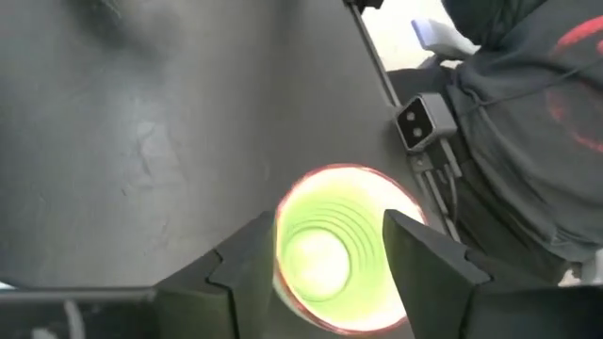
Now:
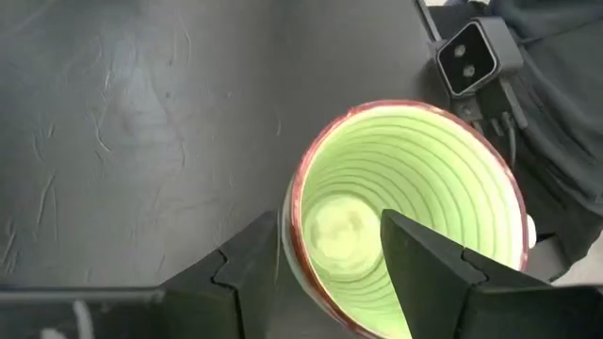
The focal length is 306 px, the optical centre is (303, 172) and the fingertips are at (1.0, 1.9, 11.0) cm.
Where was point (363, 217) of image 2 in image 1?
[334, 248]
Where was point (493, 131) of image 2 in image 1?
[439, 179]
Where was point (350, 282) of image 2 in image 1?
[324, 300]
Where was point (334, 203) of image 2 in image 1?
[310, 236]
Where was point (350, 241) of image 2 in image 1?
[324, 267]
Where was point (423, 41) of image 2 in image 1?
[384, 106]
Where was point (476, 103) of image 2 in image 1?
[427, 155]
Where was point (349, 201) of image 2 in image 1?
[322, 235]
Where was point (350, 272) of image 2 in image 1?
[323, 293]
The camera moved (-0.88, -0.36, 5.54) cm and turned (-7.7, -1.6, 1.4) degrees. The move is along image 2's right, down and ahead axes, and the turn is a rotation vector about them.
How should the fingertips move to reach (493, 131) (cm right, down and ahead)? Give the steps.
Same point in image 1: (439, 179)
Lens distortion: small
Without the rotation = (439, 179) rotated by (7.7, 1.6, -1.4) degrees = (450, 134)
Shift in x = 450 − 493 = -43 px
Pixels from centre = 450 − 303 = 147 px
Depth = (focal length × move right − pixels from centre × move ahead) / shift = (306 × (-0.88) − 147 × 5.54) / (-43) = (-269.28 − 814.38) / (-43) = -1083.66 / (-43) = 25.2 cm
Right of the camera = (x − centre x) × depth / focal length = (493 − 303) × 25.2 / 306 = 15.6 cm
Down from the camera = (y − centre y) × depth / focal length = (131 − 172) × 25.2 / 306 = -3.4 cm
Offset = (right, down, depth) − fingertips = (15.6, -3.4, 25.2) − (1.0, 1.9, 11.0) = (14.6, -5.3, 14.2) cm
Between the fingers? no
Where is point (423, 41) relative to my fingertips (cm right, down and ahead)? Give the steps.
Same point in image 1: (384, 106)
Lens distortion: small
Without the rotation = (384, 106) rotated by (7.7, 1.6, -1.4) degrees = (394, 58)
Shift in x = 394 − 423 = -29 px
Pixels from centre = 394 − 303 = 91 px
Depth = (focal length × move right − pixels from centre × move ahead) / shift = (306 × (-0.88) − 91 × 5.54) / (-29) = (-269.28 − 504.14) / (-29) = -773.42 / (-29) = 26.7 cm
Right of the camera = (x − centre x) × depth / focal length = (423 − 303) × 26.7 / 306 = 10.5 cm
Down from the camera = (y − centre y) × depth / focal length = (41 − 172) × 26.7 / 306 = -11.4 cm
Offset = (right, down, depth) − fingertips = (10.5, -11.4, 26.7) − (1.0, 1.9, 11.0) = (9.5, -13.3, 15.7) cm
Between the fingers? no
